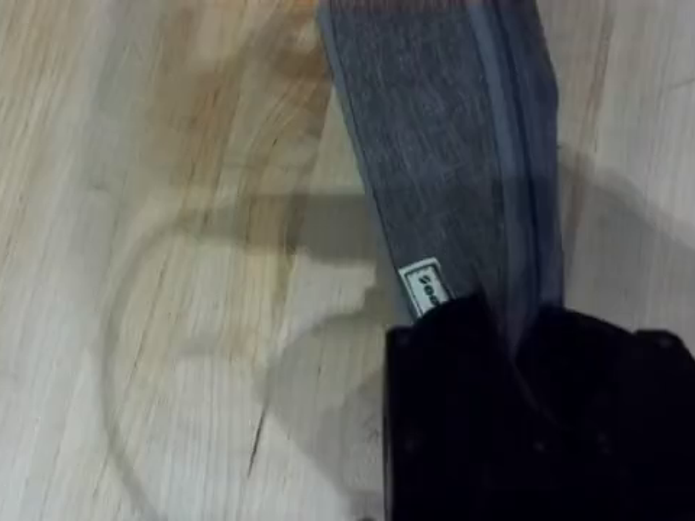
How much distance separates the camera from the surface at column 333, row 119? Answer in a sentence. The surface at column 333, row 119 has a depth from the camera of 0.271 metres.
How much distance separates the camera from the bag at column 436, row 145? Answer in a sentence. The bag at column 436, row 145 has a depth from the camera of 0.208 metres.
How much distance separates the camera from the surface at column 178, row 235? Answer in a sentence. The surface at column 178, row 235 has a depth from the camera of 0.268 metres.
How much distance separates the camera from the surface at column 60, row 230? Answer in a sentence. The surface at column 60, row 230 has a depth from the camera of 0.270 metres.
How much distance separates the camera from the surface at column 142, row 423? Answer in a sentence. The surface at column 142, row 423 has a depth from the camera of 0.260 metres.
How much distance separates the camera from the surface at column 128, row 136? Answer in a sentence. The surface at column 128, row 136 has a depth from the camera of 0.274 metres.
